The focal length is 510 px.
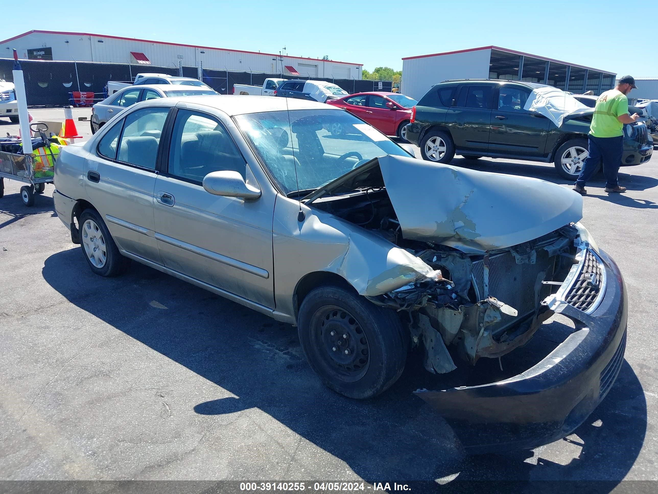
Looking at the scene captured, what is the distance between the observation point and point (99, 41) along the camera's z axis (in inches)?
1570

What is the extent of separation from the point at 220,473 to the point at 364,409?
0.93 metres

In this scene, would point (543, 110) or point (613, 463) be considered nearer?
point (613, 463)

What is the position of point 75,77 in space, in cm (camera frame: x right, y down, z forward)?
(-1534, -1027, 3066)

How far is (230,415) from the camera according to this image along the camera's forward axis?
3.03 metres

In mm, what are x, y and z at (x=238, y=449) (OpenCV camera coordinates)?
(-486, 1094, 2732)

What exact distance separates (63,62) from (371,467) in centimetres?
3383

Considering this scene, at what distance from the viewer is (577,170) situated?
9.91 meters

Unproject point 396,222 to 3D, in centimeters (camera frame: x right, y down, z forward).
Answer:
(47, -17, 353)

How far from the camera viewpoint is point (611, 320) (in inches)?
105

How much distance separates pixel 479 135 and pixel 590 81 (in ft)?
142

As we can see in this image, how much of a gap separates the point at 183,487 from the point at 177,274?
2.06 m

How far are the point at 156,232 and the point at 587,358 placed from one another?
325 cm

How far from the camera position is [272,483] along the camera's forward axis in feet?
8.23

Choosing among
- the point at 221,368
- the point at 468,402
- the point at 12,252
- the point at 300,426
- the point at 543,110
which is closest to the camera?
the point at 468,402

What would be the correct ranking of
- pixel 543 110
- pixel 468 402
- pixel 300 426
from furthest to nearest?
pixel 543 110
pixel 300 426
pixel 468 402

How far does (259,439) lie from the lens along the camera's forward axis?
2809 mm

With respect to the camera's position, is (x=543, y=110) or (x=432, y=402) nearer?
(x=432, y=402)

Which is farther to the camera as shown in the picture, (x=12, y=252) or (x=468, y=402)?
(x=12, y=252)

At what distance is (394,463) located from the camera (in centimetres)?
264

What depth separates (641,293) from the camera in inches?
185

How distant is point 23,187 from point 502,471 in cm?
810

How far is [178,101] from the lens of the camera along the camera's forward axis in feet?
13.9
